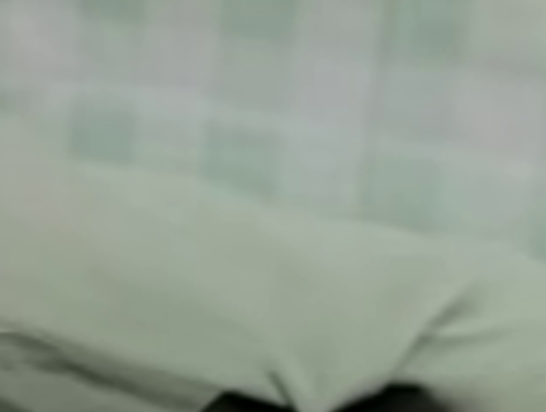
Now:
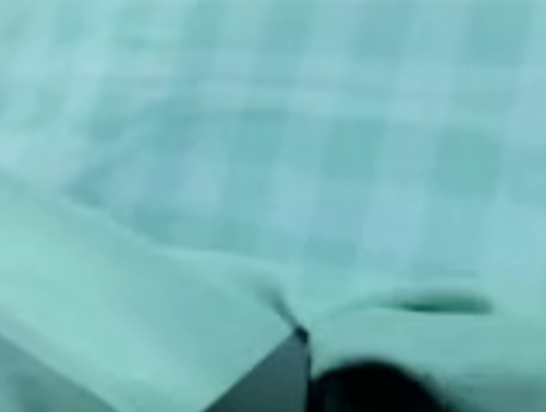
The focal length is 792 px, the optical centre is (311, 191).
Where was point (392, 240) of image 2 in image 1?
[186, 121]
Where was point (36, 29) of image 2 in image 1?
out of view
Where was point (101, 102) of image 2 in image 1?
out of view
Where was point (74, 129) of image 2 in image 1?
out of view
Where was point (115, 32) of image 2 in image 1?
out of view
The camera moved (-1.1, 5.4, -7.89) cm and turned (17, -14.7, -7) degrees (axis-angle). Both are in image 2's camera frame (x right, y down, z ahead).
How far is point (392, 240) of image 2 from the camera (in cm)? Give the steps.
In image 1: (186, 121)
Lens distortion: small
Without the rotation = (186, 121) rotated by (-17, 14.7, 7) degrees = (386, 357)
Shift in y = 357 - 240 = 117 px
Pixels from centre = 357 - 191 = 166 px
Depth = (focal length * move down - pixels from centre * move ahead) / shift = (792 * 5.4 - 166 * (-7.89)) / 117 = (4276.8 - (-1309.74)) / 117 = 5586.54 / 117 = 47.7 cm
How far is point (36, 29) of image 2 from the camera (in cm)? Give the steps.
In image 1: out of view, so can't triangulate
Depth by eye ≈ 70.1 cm
